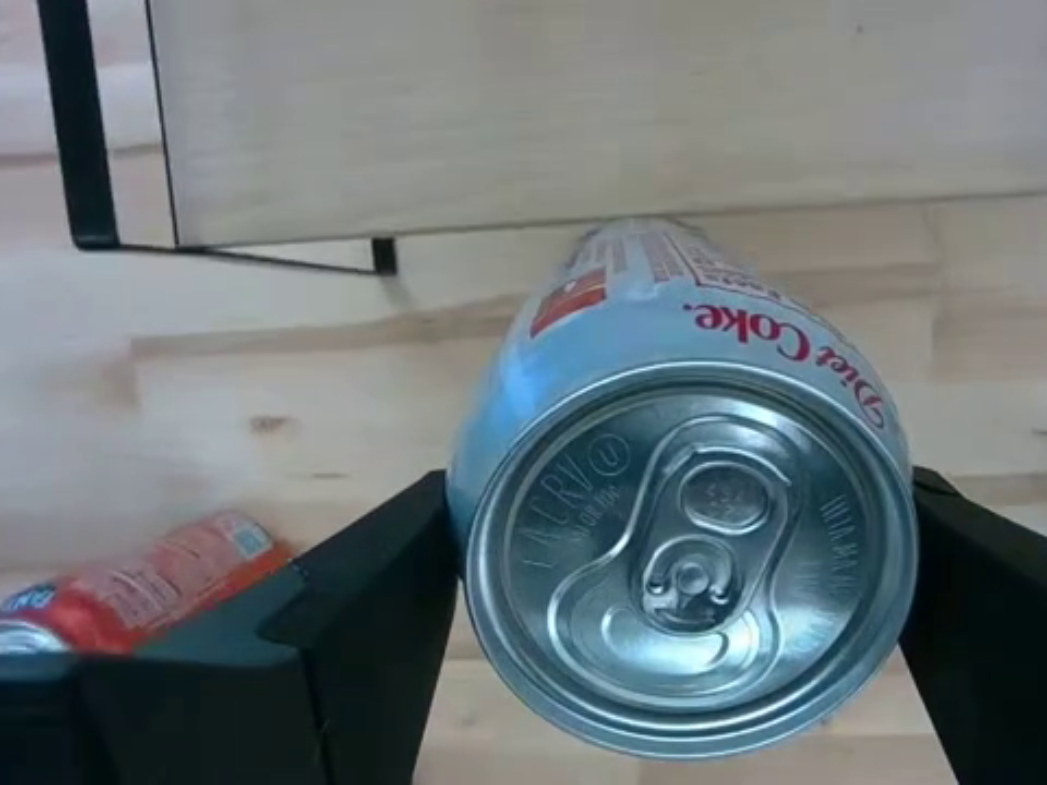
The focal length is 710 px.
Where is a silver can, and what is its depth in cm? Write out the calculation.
Pixel: (686, 511)
Edges: (539, 714), (822, 318)
Apparent size = sqrt((822 - 539)^2 + (714 - 318)^2) = 487 px
True size: about 6.2 cm
Distance from the camera = focal length * true size / apparent size = 710 * 6.2 / 487 = 9.0 cm
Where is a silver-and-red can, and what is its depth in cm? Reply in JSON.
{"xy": [103, 609], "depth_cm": 26.3}
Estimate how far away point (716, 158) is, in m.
0.186
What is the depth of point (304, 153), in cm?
19.3
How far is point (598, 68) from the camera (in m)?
0.185
